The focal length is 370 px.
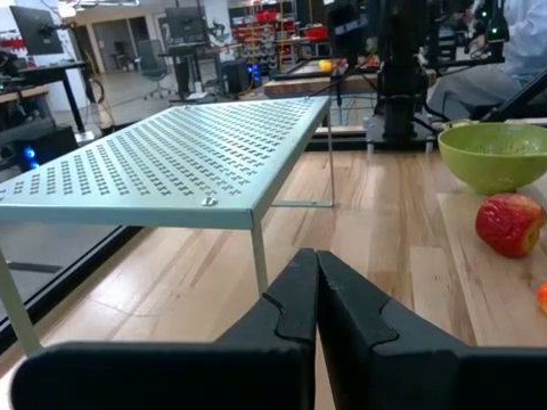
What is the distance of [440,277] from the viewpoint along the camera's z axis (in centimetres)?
35.9

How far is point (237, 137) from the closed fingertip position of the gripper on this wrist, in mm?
245

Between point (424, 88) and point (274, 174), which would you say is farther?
point (424, 88)

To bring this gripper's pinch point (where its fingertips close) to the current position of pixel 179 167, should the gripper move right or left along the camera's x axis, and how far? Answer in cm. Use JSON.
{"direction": "left", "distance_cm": 8.2}

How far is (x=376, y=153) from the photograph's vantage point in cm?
70.5

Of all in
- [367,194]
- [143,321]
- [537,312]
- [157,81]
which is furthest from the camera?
[157,81]

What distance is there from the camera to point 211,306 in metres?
0.361

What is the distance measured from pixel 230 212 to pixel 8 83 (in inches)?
132.58

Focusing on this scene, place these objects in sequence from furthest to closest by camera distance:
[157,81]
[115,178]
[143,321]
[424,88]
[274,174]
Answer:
1. [157,81]
2. [424,88]
3. [143,321]
4. [115,178]
5. [274,174]

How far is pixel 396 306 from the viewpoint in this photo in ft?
0.230

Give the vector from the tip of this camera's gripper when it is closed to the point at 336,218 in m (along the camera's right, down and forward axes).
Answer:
(0.073, -0.002, 0.384)

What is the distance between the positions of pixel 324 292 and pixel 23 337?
1.081ft

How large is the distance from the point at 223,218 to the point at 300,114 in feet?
0.707

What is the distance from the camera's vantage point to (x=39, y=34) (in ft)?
10.726

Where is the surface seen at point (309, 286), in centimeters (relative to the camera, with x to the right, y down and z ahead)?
(0.8, 1.8, 7.9)

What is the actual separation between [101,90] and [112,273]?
160.58 inches

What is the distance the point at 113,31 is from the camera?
401.4 cm

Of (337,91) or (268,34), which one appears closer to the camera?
(337,91)

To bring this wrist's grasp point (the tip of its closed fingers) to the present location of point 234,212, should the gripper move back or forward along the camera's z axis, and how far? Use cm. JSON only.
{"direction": "forward", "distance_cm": 9.2}

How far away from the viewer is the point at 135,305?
37.5cm

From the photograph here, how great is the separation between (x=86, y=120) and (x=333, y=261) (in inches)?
171.98

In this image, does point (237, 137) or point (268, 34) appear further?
point (268, 34)

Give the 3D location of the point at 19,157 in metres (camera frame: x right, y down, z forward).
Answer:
(-2.197, -0.410, 3.211)

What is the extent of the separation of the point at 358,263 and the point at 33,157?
3538 millimetres

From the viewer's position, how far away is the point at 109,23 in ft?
13.008

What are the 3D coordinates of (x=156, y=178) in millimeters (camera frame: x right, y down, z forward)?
(-83, -19, 263)

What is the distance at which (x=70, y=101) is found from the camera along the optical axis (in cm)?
362.9
